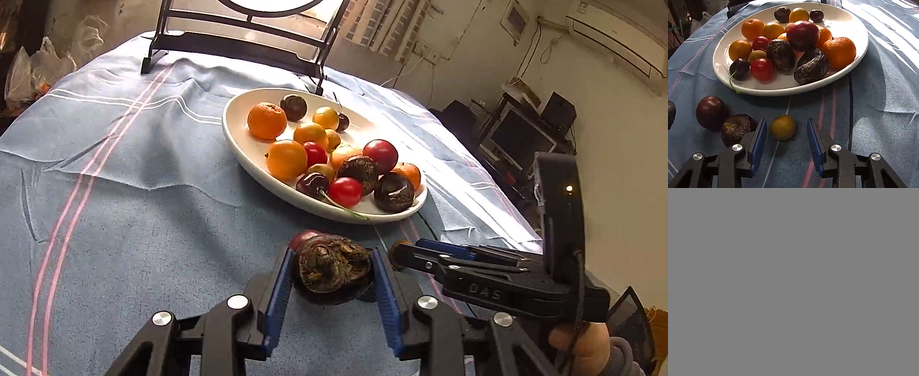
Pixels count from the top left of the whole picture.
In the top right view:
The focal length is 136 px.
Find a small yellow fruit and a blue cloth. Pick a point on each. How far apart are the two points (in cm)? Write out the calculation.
Small yellow fruit: at (783, 127), depth: about 12.0 cm
Blue cloth: at (896, 92), depth: about 12.3 cm
Difference across the image: about 13.7 cm
Depth difference = 12.3 - 12.0 = 0.3 cm
Straight-line distance = sqrt(difference across the image^2 + depth difference^2) = sqrt(13.7^2 + 0.3^2) = 13.7 cm
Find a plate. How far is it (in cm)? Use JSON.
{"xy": [859, 26], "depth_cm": 17.7}
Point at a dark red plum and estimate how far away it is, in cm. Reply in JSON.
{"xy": [710, 112], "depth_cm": 13.1}
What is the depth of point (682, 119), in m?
0.17
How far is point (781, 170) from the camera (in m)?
0.11
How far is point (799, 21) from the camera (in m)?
0.15
